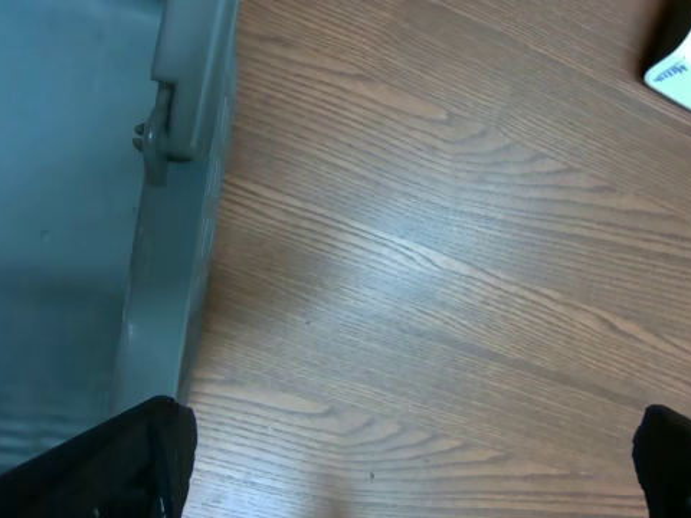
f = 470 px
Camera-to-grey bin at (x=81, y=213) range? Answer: 0.357 m
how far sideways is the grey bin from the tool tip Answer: Left 0.255 m
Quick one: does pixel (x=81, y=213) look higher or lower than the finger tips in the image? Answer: Higher
